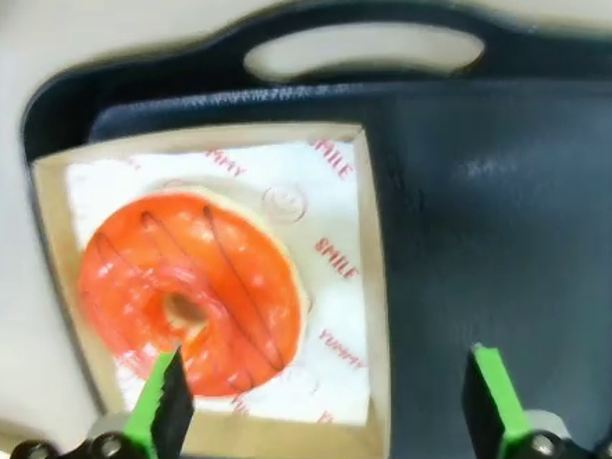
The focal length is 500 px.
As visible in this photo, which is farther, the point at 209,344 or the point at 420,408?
the point at 420,408

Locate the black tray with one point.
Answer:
(525,198)

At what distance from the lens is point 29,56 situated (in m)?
0.20

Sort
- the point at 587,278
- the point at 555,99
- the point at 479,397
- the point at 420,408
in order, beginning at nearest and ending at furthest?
the point at 479,397
the point at 555,99
the point at 587,278
the point at 420,408

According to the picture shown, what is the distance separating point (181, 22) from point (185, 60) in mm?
30

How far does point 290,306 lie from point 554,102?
0.13 meters

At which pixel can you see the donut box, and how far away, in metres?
(376,294), 0.202 metres

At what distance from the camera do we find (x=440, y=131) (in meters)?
0.19

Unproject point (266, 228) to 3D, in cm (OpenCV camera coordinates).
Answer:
(-1.5, 0.0, 18.8)

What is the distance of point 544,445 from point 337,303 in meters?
0.13

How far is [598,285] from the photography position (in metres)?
0.20

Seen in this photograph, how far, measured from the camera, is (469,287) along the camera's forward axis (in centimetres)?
20.7

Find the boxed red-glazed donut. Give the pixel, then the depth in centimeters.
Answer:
(191,294), 18.4 centimeters

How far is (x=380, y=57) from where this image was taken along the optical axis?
0.18 m

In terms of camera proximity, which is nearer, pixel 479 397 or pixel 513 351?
pixel 479 397

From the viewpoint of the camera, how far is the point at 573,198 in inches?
7.32

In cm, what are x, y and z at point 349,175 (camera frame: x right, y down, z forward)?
(1.6, -2.0, 18.6)

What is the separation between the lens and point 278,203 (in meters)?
0.19

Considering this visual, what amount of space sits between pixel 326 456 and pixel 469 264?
0.11 m

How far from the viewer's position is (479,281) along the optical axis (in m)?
0.20
